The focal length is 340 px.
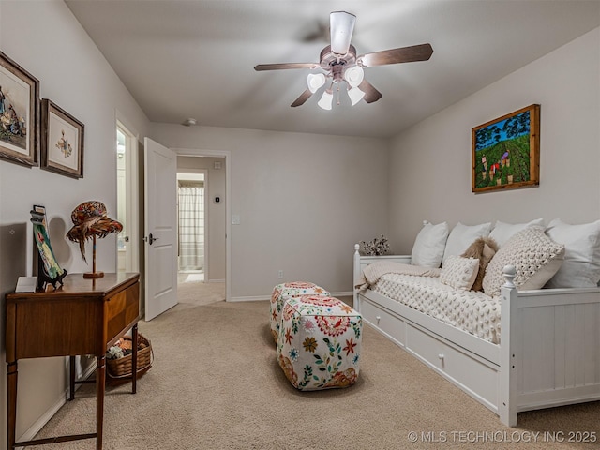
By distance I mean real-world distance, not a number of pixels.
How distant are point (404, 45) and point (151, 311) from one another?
3519 mm

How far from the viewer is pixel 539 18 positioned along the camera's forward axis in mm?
2104

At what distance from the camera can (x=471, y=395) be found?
6.76 feet

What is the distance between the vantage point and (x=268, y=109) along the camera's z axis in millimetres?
3777

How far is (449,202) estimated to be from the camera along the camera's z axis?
12.2 feet

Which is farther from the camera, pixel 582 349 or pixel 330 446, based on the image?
pixel 582 349

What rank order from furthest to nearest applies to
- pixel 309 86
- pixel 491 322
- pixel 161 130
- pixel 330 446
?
pixel 161 130 > pixel 309 86 > pixel 491 322 > pixel 330 446

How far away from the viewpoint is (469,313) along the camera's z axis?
211cm

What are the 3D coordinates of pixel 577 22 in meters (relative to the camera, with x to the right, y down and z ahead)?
(1.78, -1.30, 2.15)

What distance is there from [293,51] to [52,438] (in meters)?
2.70

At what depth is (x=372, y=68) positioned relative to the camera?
9.11ft

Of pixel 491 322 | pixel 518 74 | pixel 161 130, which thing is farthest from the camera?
pixel 161 130

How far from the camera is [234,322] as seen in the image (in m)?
3.59

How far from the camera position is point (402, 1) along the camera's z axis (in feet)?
6.36

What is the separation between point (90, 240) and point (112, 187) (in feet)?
2.20

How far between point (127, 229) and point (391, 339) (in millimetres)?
3012

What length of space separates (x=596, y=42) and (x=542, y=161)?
2.68 ft

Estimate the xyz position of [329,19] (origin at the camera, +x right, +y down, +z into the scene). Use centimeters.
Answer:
(19, -129, 210)

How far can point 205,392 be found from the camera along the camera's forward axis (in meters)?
2.11

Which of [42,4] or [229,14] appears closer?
[42,4]

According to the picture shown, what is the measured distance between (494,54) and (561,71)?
1.55 feet

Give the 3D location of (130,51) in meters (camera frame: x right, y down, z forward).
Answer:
(-1.29, -1.32, 2.54)

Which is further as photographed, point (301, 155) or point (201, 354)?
point (301, 155)
